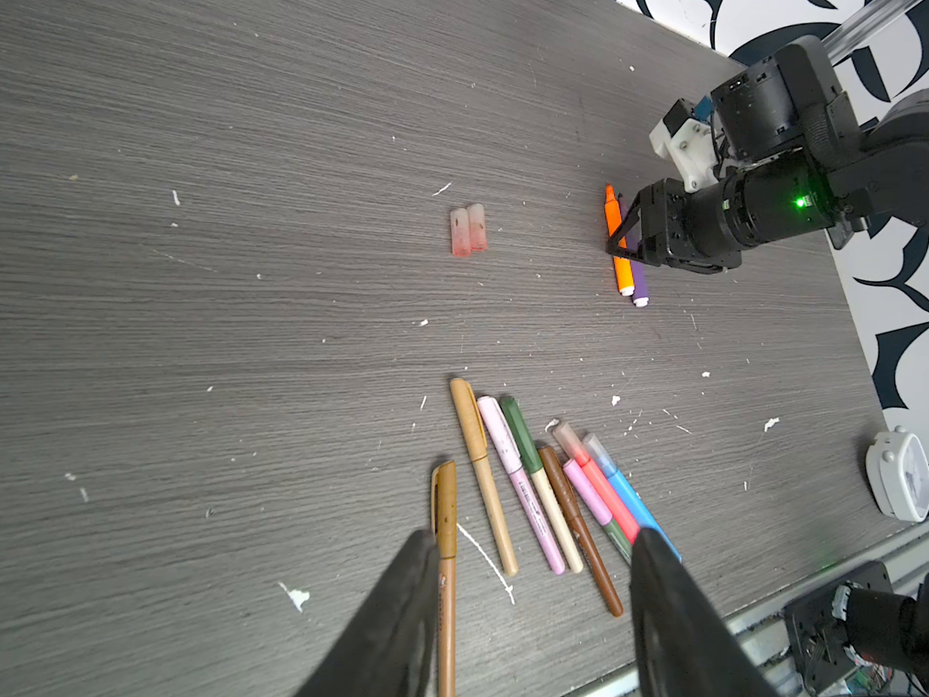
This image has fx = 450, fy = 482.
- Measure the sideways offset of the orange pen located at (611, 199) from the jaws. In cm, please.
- For the orange pen located at (611, 199): 9.3 centimeters right.
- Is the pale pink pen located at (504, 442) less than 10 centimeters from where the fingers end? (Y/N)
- N
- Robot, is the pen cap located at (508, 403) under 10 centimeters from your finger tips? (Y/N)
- N
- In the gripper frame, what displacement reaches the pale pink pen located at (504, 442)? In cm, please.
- In the gripper's own frame, the offset from the fingertips to the pale pink pen located at (504, 442) is 1.7 centimeters left, 15.8 centimeters down and 20.2 centimeters forward.
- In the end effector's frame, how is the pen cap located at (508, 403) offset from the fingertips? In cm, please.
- The hand-frame displacement from the fingertips to the pen cap located at (508, 403) is 1.4 centimeters left, 14.1 centimeters down and 22.5 centimeters forward.
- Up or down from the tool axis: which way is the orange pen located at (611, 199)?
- To aim directly at the orange pen located at (611, 199), the end effector must shift, in its own frame, down.
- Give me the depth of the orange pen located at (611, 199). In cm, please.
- Maybe 49.0 centimeters.
